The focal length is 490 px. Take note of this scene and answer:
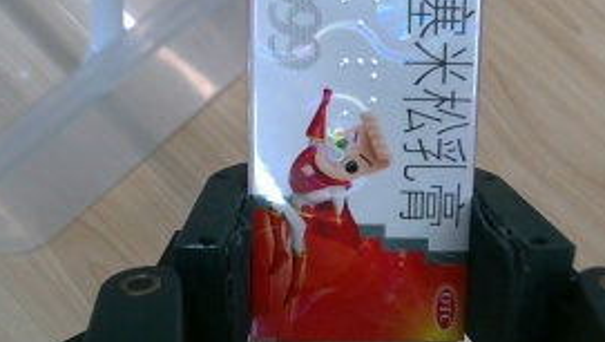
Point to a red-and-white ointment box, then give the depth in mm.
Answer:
(360, 103), 88 mm

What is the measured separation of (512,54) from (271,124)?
0.23 m

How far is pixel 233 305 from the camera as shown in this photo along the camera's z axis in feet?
0.26

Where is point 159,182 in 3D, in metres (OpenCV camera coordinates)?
(-0.071, 0.005, 0.240)

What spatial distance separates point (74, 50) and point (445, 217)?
0.23 m

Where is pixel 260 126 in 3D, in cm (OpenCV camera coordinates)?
(-0.8, -0.8, 8.9)

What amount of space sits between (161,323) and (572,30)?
29.9 centimetres

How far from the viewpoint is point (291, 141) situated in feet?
0.29

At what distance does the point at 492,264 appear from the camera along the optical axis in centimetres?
8.0

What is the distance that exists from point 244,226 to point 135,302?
0.02 m

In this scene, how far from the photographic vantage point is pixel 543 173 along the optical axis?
26.0cm

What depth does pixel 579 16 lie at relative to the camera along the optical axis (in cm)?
28.4

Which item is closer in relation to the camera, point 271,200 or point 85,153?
point 271,200

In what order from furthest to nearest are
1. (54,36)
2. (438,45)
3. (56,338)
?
1. (54,36)
2. (56,338)
3. (438,45)

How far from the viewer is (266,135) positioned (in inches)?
3.49

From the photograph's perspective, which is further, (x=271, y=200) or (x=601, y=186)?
(x=601, y=186)

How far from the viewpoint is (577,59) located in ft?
0.91

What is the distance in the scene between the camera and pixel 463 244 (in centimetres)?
8.9
